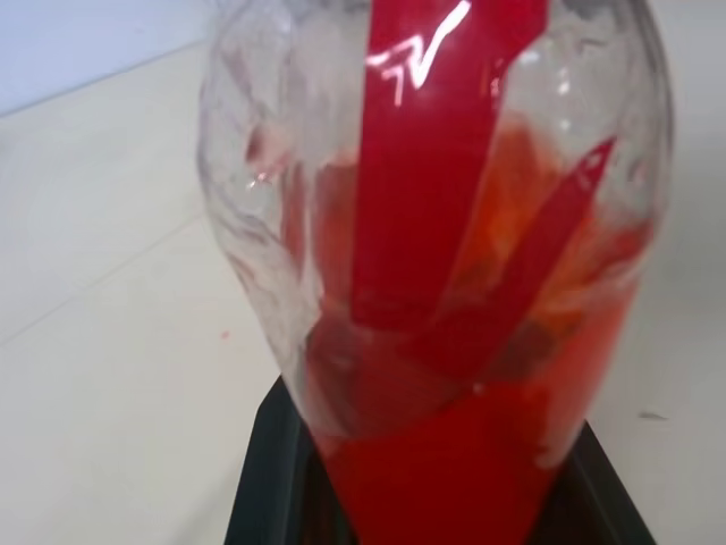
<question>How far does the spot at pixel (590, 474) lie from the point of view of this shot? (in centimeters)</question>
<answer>About 6.4 centimeters.</answer>
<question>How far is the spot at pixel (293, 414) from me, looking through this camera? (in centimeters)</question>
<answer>About 6.7 centimeters.</answer>
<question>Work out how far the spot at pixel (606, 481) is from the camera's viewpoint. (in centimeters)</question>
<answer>About 6.3 centimeters.</answer>
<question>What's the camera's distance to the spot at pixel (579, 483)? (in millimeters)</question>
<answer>About 64 millimeters.</answer>
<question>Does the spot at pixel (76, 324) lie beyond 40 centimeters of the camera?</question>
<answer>No.</answer>
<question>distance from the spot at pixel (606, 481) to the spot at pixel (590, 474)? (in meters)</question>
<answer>About 0.002 meters.</answer>
